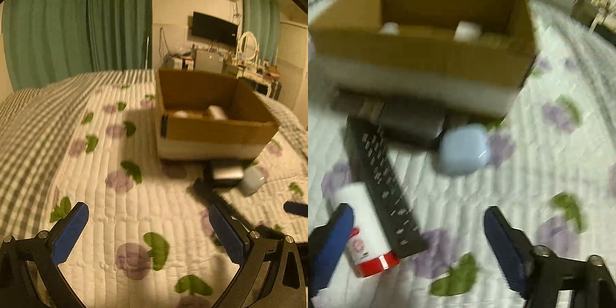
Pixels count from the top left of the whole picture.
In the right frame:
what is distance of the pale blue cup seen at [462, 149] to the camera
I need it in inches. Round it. 8 inches
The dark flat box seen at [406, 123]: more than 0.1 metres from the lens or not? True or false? true
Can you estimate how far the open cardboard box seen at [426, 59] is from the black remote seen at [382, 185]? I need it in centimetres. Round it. 12 centimetres
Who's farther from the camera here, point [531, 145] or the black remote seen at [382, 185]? point [531, 145]
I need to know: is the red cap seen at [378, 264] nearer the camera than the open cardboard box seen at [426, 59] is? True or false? true
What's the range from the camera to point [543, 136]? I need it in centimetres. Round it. 23 centimetres
